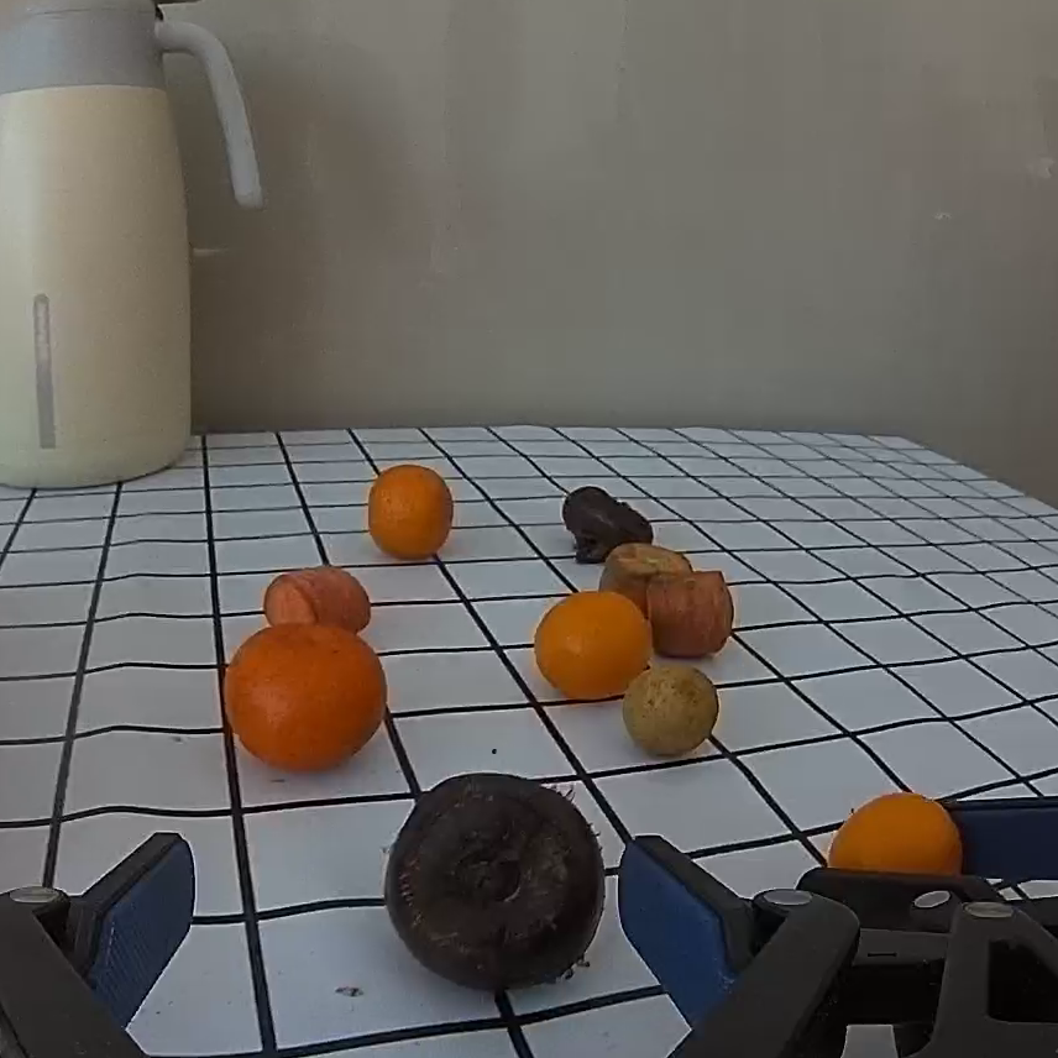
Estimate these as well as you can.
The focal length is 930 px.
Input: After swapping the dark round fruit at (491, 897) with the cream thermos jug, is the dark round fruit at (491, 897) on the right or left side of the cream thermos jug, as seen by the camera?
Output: left
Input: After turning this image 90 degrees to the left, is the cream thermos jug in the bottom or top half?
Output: bottom
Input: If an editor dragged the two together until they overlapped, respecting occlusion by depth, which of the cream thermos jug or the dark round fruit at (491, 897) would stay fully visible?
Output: the dark round fruit
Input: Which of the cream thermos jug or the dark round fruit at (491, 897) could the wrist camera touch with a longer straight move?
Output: the cream thermos jug
